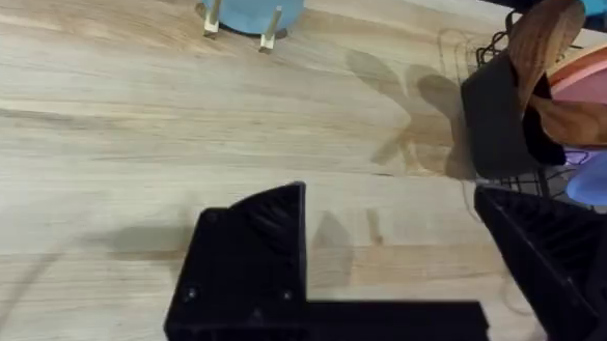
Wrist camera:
camera-to-wooden stand @ (x=214, y=13) distance (m):
0.43
the surface at (x=522, y=335) depth value (m):
0.51
camera distance difference the surface at (x=382, y=92) vs the surface at (x=108, y=308) (m):
0.17
